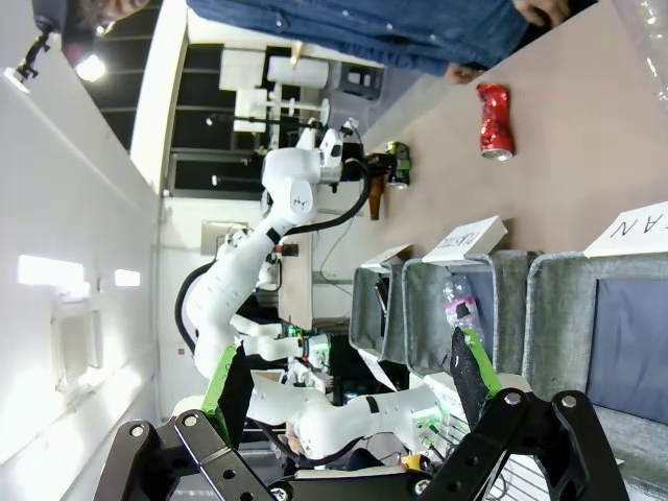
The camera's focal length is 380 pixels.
**Question:** Compare the depth of pixel (127, 238) and the red can near (495, 120). Which is farther?
**Answer:** Pixel (127, 238).

**Question:** depth check: pixel (366, 340) vs pixel (537, 365), which is farther
**Answer:** Pixel (366, 340).

**Question:** What distance is pixel (171, 173) from the camera at?
**Answer:** 18.8 feet.

**Question:** From the camera's point of view, which is nearer: pixel (562, 351) or pixel (171, 151)?
**Answer:** Pixel (562, 351).

**Question:** Give me the range from the camera to pixel (58, 114).
**Answer:** 6.7 feet.

